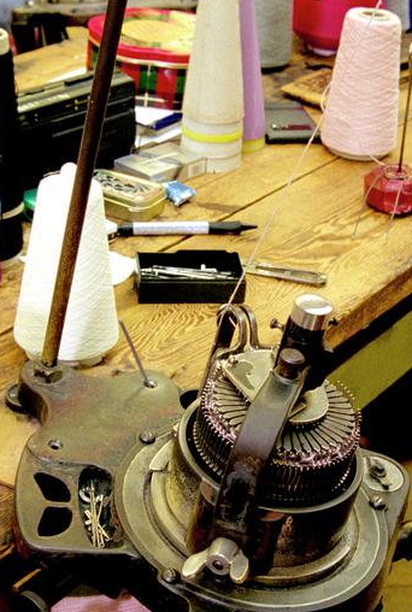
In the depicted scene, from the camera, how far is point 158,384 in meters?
1.22

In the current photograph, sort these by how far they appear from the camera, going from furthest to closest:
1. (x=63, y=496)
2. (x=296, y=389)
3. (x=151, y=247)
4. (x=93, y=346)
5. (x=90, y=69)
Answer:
(x=90, y=69)
(x=151, y=247)
(x=93, y=346)
(x=63, y=496)
(x=296, y=389)

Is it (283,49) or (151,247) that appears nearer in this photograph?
(151,247)

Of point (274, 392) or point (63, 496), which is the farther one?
point (63, 496)

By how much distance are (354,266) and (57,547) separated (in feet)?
2.19

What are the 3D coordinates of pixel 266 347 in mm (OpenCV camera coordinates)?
(67, 45, 1214)

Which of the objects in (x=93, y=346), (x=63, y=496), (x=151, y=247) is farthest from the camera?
(x=151, y=247)

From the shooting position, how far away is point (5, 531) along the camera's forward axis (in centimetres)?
104

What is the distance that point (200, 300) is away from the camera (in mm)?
1412

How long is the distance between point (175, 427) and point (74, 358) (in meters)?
0.22

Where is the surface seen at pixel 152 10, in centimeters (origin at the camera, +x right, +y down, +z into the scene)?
(-10, -56, 207)

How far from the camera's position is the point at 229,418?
94cm

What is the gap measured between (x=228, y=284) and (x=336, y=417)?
46 centimetres

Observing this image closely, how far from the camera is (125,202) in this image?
5.13 ft

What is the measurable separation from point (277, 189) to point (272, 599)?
870 mm

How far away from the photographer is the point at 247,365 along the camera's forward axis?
99 centimetres

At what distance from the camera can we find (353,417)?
984 millimetres

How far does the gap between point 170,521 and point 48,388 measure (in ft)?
0.84

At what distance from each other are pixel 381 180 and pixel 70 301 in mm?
600

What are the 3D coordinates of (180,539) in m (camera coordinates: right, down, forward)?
(-0.02, 0.20, 0.98)

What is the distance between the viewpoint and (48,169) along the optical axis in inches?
61.9

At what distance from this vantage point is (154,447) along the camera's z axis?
110cm
